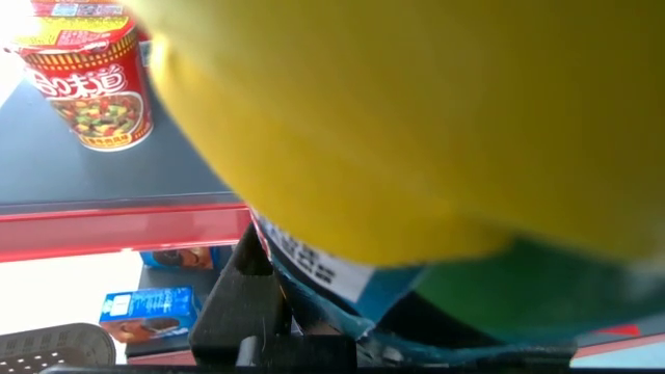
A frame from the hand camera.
### Can you tell me whether the cup noodle at 99,88 or the blue box at 145,311 is closer to the camera?
The cup noodle

### Between the blue box at 145,311 and the cup noodle at 99,88, what's the distance?
325 mm

### Estimate the distance that separates the surface at 97,95 and the surface at 37,58.
41 mm

### what's the real distance the surface at 72,111 to the surface at 65,154
51 mm

### What's the distance to the surface at 72,111 from the camera position?
267 mm

### please estimate depth for the surface at 97,95
261 mm

